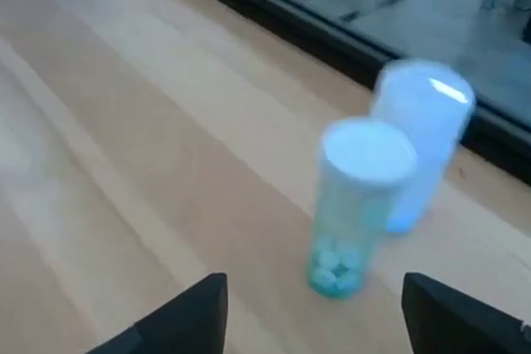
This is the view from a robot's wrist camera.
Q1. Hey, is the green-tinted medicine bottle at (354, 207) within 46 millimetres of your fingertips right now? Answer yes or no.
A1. yes

